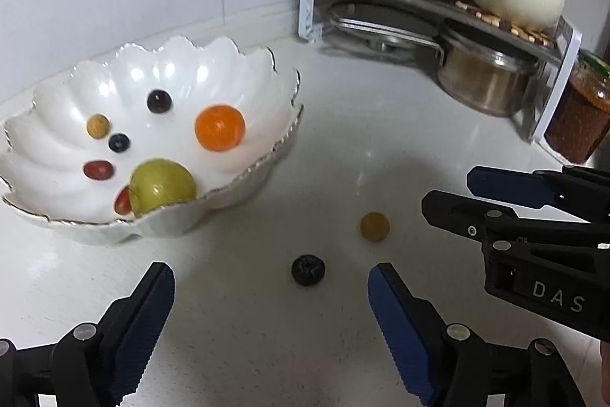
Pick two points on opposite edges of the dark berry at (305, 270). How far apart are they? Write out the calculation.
True size: about 2.2 cm
Endpoints: (291, 272), (325, 268)
Apparent size = sqrt((325 - 291)^2 + (272 - 268)^2) = 34 px
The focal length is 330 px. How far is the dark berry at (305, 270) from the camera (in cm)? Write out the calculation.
Distance = focal length * true size / apparent size = 330 * 2.2 / 34 = 21.4 cm
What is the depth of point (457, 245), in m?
0.232
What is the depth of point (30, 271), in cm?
20.9
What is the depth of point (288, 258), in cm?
22.9
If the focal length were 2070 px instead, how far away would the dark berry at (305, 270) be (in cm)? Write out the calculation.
Distance = focal length * true size / apparent size = 2070 * 2.2 / 34 = 133.9 cm
